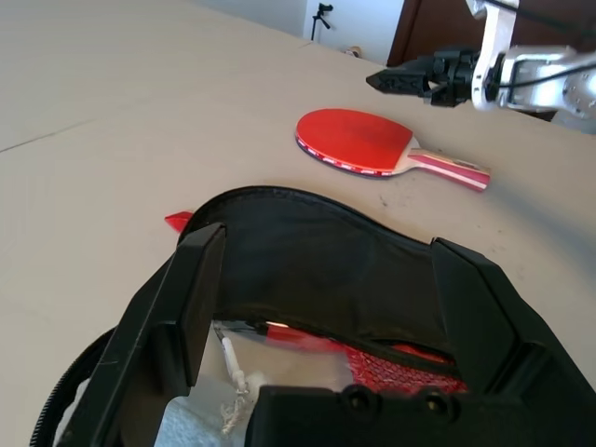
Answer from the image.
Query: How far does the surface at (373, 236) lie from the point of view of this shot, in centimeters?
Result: 34.0cm
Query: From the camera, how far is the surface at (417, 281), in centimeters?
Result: 30.9cm
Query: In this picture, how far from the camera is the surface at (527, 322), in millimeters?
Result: 82mm
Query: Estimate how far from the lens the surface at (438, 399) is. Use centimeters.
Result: 6.1cm
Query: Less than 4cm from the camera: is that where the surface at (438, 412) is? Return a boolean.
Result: False
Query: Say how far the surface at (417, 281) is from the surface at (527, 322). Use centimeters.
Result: 23.4cm
